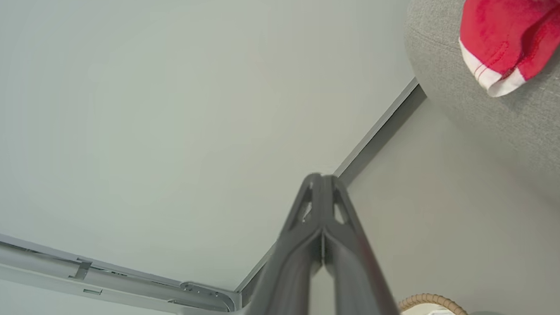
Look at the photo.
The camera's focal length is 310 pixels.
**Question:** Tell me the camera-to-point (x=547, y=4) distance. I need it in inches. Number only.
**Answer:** 6.1

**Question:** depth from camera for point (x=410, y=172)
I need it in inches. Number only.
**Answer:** 25.8

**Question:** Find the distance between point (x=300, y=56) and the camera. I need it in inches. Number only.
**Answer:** 24.0

